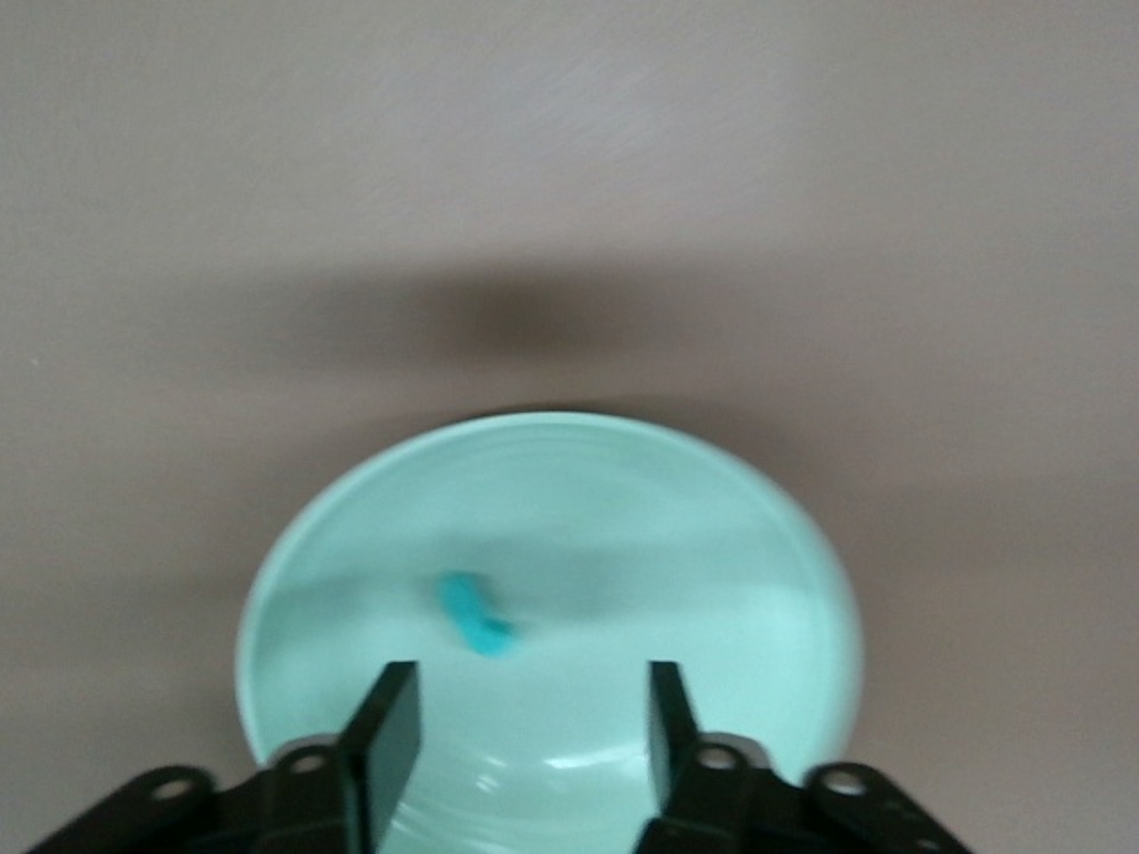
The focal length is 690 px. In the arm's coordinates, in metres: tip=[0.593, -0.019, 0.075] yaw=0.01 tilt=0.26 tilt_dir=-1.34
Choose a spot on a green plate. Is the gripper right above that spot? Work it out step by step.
Green plate: pixel (627, 543)
Going straight down, the gripper lands at: (531, 549)
Gap right in the image ≈ 0.032 m
Gap up in the image ≈ 0.001 m
Image right, in the arm's axes = (cos(yaw), sin(yaw)) = (cos(0.01), sin(0.01)) = (1.000, 0.010)
Image up, in the arm's axes = (-sin(yaw), cos(yaw)) = (-0.010, 1.000)
Move = gap right · image right + gap up · image up = 0.032 · (1.000, 0.010) + 0.001 · (-0.010, 1.000) = (0.032, 0.001) m
New position = tip + move = (0.593, -0.019) + (0.032, 0.001) = (0.625, -0.018) m
Length of the move = √(0.032² + 0.001²) = 0.032 m
Lined up (within 0.02 m)? 0.032 ≥ 0.02, so no
